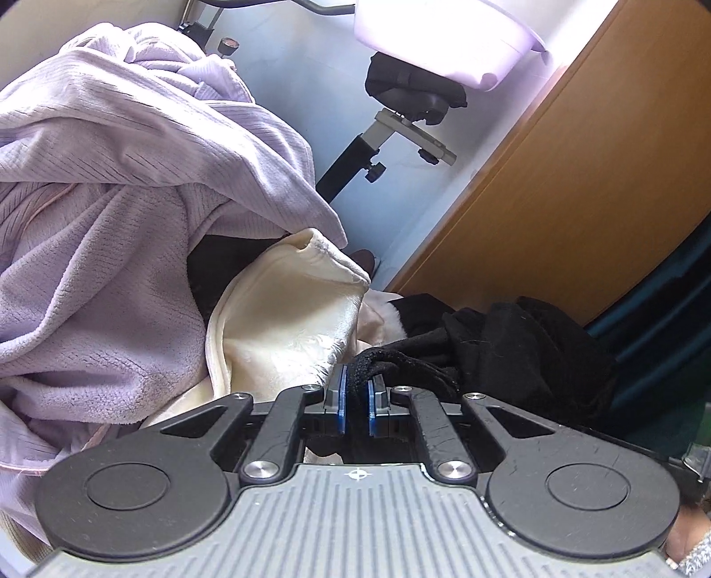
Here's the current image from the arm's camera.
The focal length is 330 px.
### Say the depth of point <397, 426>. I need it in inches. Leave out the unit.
3.7

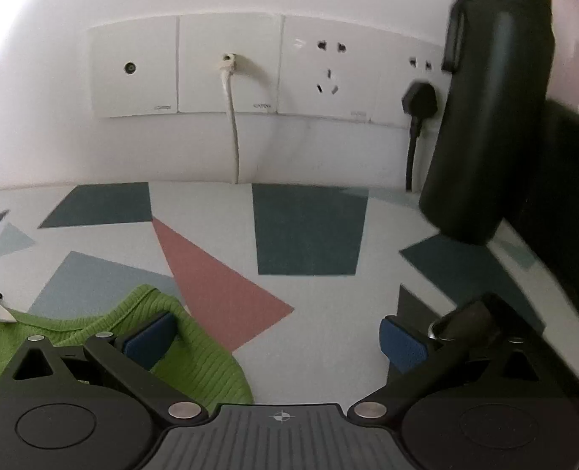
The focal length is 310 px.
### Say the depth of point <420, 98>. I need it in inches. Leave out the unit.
9.7

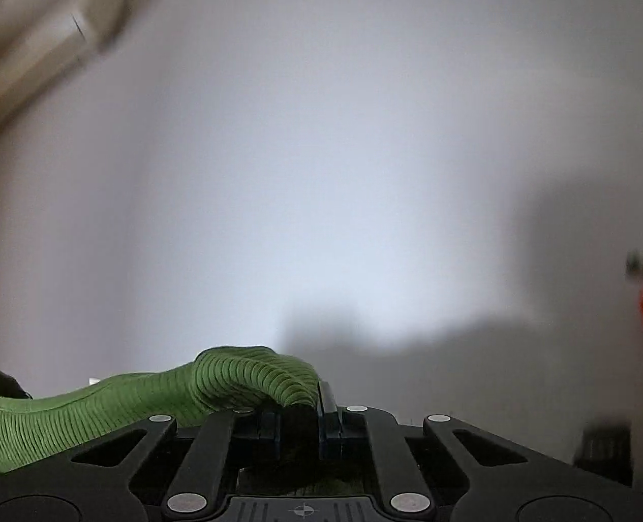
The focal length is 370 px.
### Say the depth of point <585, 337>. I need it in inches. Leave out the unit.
16.5

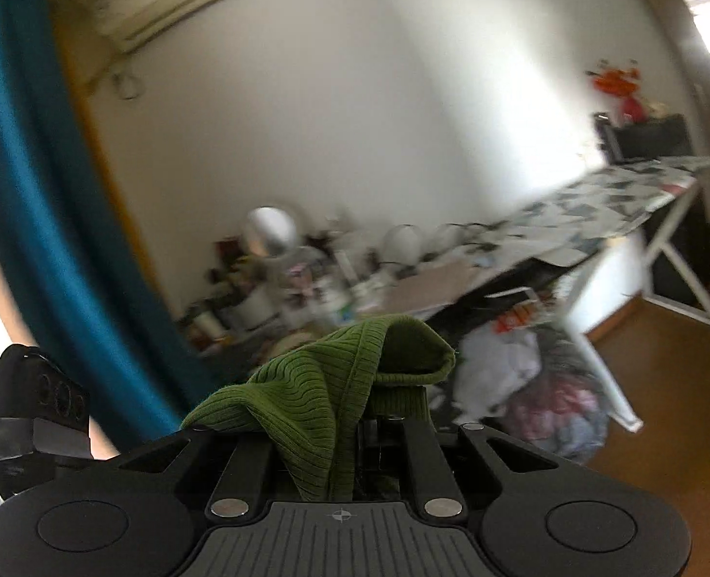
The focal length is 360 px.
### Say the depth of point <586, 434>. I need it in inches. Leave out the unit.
43.9

